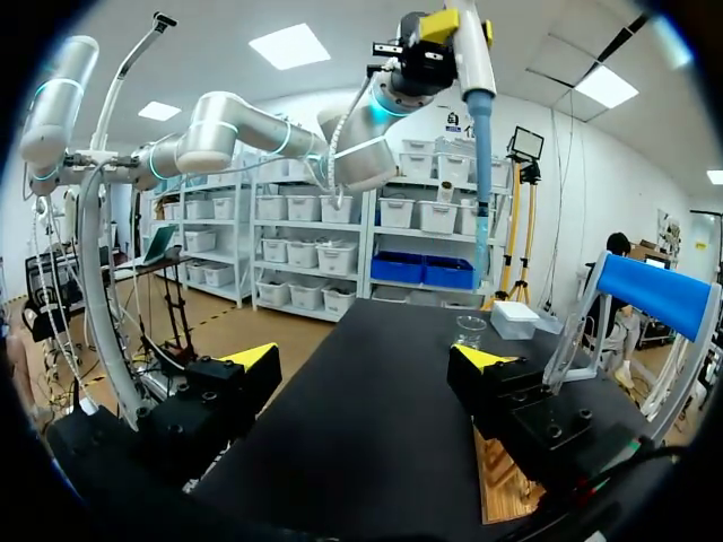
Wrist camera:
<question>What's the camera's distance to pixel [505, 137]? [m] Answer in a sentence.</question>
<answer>The range from the camera to pixel [505, 137] is 1.95m.</answer>
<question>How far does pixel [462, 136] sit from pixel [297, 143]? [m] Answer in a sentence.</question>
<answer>The distance from pixel [297, 143] to pixel [462, 136] is 2.14m.</answer>
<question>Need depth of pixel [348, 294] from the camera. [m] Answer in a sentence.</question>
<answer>The camera is separated from pixel [348, 294] by 2.15m.</answer>
